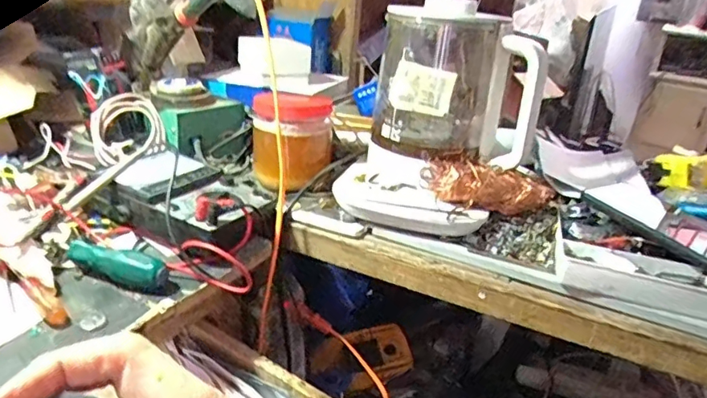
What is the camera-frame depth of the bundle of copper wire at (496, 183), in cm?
56.5
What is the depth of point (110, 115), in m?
0.657
